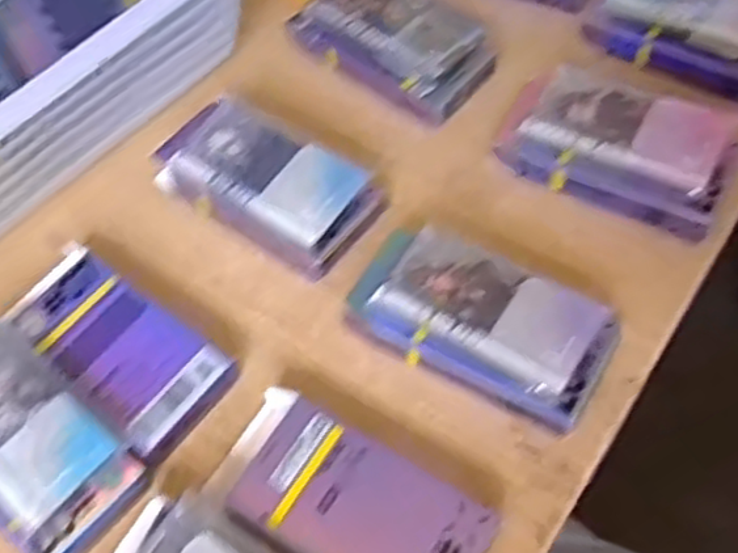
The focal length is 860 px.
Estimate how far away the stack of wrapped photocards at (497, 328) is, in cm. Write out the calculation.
Edge pixels: (367, 267), (600, 377)
Real span ~ 12.7 cm
Apparent span = sqrt((600 - 367)**2 + (377 - 267)**2) = 258 px
Distance from the camera = focal length * real span / apparent span = 860 * 12.7 / 258 = 42.3 cm
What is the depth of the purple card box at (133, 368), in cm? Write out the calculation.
Edge pixels: (47, 272), (197, 422)
Real span ~ 10.9 cm
Apparent span = sqrt((197 - 47)**2 + (422 - 272)**2) = 212 px
Distance from the camera = focal length * real span / apparent span = 860 * 10.9 / 212 = 44.2 cm
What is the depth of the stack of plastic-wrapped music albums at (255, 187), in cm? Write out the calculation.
Edge pixels: (182, 126), (361, 235)
Real span ~ 11.6 cm
Apparent span = sqrt((361 - 182)**2 + (235 - 126)**2) = 210 px
Distance from the camera = focal length * real span / apparent span = 860 * 11.6 / 210 = 47.5 cm
